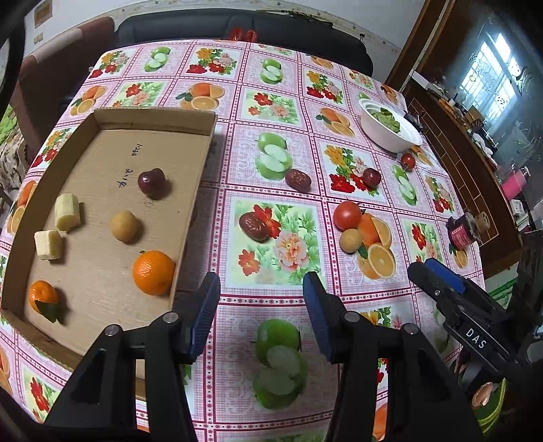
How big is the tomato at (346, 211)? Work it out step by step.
True size ≈ 3.1 cm
Edges: (344, 201), (350, 229)
Size in the image = √((350 − 344)² + (229 − 201)²) = 29 px
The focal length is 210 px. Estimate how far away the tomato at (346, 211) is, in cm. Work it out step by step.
Distance = focal length × true size ÷ size in the image = 210 × 3.1 ÷ 29 = 22.4 cm
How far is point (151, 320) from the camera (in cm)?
14.5
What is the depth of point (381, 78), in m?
1.17
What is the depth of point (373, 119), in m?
0.29
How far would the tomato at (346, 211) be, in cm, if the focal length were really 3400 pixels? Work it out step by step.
Distance = focal length × true size ÷ size in the image = 3400 × 3.1 ÷ 29 = 363.4 cm
